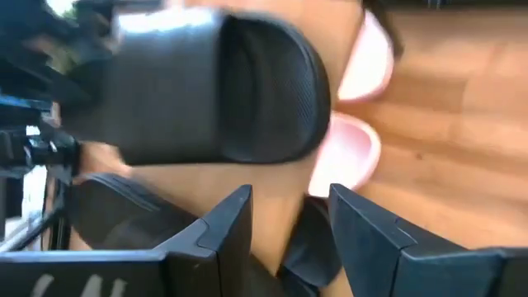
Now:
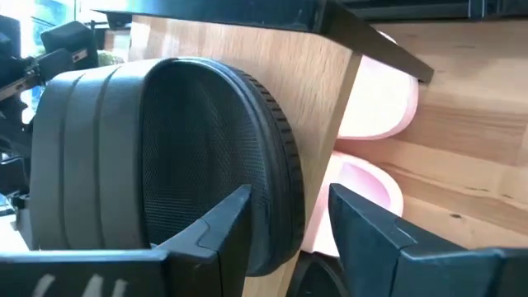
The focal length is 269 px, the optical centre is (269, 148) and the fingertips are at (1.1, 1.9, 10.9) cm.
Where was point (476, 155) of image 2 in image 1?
[433, 110]
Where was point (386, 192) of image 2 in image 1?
[370, 142]
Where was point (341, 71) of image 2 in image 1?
[353, 27]
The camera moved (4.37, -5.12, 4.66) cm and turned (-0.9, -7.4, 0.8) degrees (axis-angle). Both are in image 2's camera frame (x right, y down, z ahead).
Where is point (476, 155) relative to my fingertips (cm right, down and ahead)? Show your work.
Match in image 1: (433, 110)
Lens distortion: small
With the camera's turn undone = (433, 110) rotated by (0.9, 7.4, -0.8) degrees = (485, 99)
Parallax in y = 99 - 155 = -56 px
Pixels from centre = 99 - 148 = -49 px
Depth = (focal length · move down - pixels from centre · move ahead) / parallax = (269 · (-5.12) - (-49) · 4.66) / (-56) = (-1377.28 - (-228.34)) / (-56) = -1148.94 / (-56) = 20.5 cm
Right of the camera ≈ 16.0 cm
Down from the camera ≈ 0.5 cm
From the fingertips = (right, down, depth) - fingertips = (16.0, 0.5, 20.5) - (1.1, 1.9, 10.9) = (14.9, -1.4, 9.6) cm
Would closing now pinch that exact spot? no
